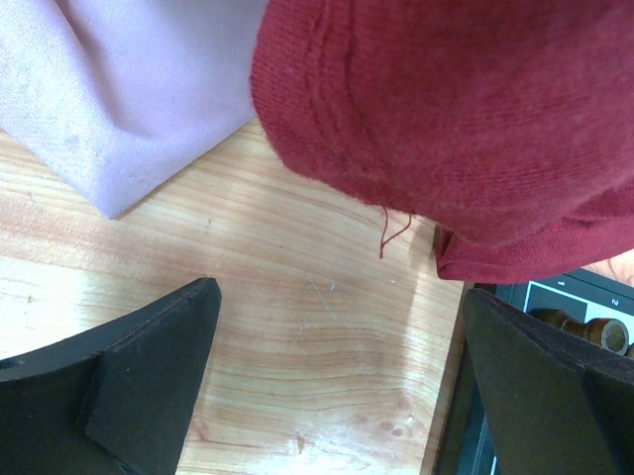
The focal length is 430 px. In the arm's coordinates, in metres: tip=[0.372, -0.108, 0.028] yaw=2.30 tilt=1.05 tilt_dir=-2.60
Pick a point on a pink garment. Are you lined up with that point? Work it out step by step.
Pink garment: at (107, 79)
Spot straight below the gripper: (325, 295)
Gap right in the image ≈ -0.079 m
Gap up in the image ≈ 0.064 m
Image right, in the arm's axes = (cos(yaw), sin(yaw)) = (cos(2.30), sin(2.30)) = (-0.666, 0.746)
Image up, in the arm's axes = (-sin(yaw), cos(yaw)) = (-0.746, -0.666)
Move = gap right × image right + gap up × image up = -0.079 × (-0.666, 0.746) + 0.064 × (-0.746, -0.666) = (0.005, -0.102) m
New position = tip + move = (0.372, -0.108) + (0.005, -0.102) = (0.377, -0.210) m
Length of the move = √(0.005² + (-0.102)²) = 0.102 m
Lined up (within 0.02 m)? 0.102 ≥ 0.02, so no
